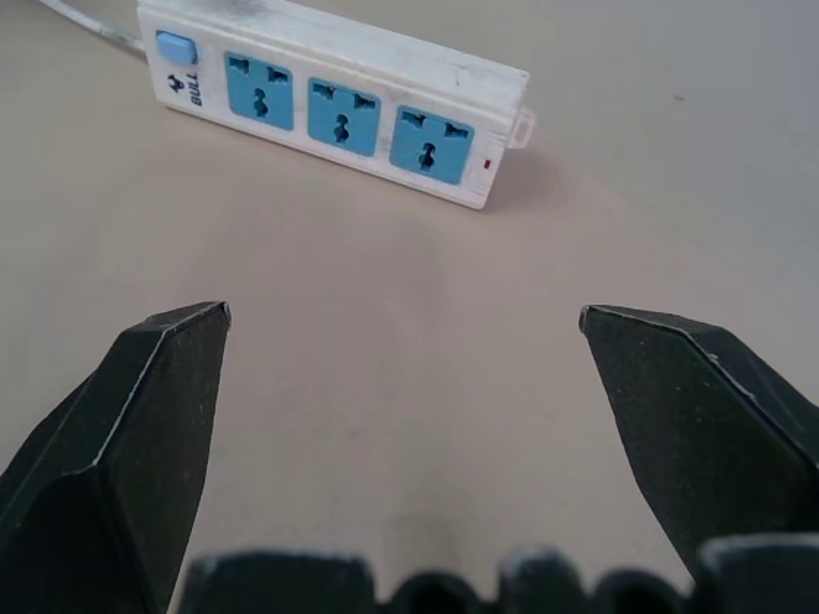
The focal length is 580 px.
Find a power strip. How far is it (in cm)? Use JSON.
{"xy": [421, 115], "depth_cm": 23.8}
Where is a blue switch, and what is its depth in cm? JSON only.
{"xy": [178, 49], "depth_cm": 25.3}
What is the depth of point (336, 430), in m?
0.196
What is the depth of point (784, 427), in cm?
6.1
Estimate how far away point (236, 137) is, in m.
0.280
